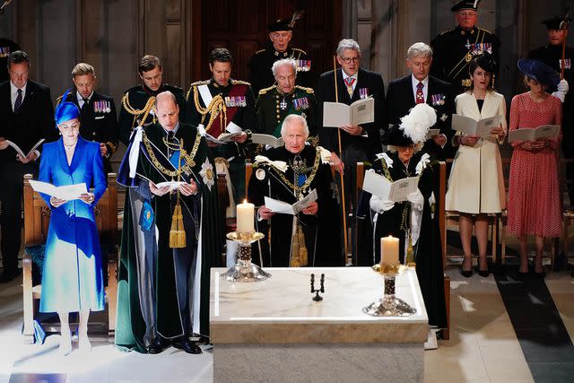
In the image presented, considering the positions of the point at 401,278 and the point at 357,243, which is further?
the point at 357,243

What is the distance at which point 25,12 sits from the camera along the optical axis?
19.1 metres

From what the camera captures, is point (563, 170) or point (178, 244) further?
point (563, 170)

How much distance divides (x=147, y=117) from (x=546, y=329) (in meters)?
3.66

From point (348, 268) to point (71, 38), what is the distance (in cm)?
1041

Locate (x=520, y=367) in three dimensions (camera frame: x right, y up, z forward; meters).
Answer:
(1.50, -1.13, 11.63)

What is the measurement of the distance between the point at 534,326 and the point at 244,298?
5.05 meters

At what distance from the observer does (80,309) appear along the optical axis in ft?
39.9

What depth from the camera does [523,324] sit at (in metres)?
13.1

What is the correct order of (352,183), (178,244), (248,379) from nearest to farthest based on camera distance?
(248,379) < (178,244) < (352,183)

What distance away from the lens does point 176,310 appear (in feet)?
39.9

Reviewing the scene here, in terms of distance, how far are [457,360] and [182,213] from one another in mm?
2051

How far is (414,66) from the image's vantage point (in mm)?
14418

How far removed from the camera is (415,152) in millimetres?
12129

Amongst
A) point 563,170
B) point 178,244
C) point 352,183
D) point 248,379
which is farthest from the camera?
point 563,170

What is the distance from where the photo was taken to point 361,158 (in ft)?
46.5

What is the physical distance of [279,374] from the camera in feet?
25.9

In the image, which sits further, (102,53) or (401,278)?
(102,53)

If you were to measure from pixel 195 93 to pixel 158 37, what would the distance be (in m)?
5.15

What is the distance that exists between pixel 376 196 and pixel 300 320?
4.45 metres

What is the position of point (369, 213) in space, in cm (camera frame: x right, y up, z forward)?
(57, -15, 1237)

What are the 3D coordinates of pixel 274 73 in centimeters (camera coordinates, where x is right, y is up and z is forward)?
(-9, 92, 1415)

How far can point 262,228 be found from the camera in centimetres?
1229
